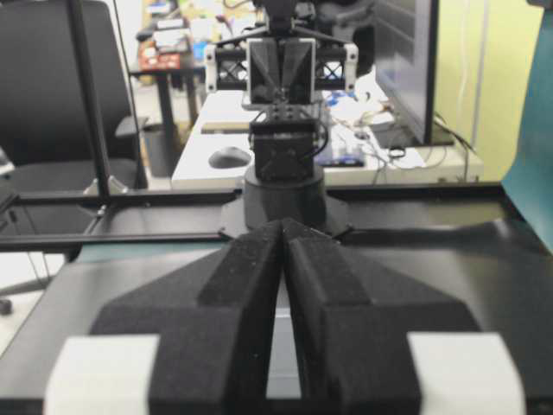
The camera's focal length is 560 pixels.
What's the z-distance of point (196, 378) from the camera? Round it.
8 cm
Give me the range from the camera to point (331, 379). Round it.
8 cm
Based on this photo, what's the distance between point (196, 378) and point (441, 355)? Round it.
3 cm
